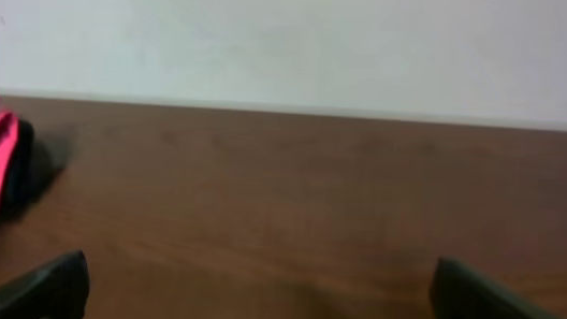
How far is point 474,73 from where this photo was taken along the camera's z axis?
535 millimetres

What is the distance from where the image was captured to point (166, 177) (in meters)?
0.488

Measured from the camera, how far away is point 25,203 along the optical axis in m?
0.451

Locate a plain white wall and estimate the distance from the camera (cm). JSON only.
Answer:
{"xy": [295, 27], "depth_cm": 53.8}

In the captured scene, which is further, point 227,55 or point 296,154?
point 227,55

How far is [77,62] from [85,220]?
0.383 meters

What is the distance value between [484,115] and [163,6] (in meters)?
0.547

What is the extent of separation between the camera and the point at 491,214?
425 millimetres

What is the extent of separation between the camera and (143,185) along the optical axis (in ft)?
1.564

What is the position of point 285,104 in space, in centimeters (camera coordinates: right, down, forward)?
(0.2, -9.8, 62.5)

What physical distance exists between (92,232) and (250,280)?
0.208 metres

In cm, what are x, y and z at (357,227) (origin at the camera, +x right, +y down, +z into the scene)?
(8.5, 7.9, 41.3)

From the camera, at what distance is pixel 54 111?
2.119ft

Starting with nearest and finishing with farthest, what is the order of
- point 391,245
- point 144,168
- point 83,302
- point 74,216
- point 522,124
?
point 83,302, point 391,245, point 74,216, point 144,168, point 522,124

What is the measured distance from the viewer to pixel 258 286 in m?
0.354

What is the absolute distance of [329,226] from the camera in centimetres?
41.5

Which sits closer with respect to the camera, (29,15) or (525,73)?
(525,73)

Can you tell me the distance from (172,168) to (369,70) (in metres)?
0.342
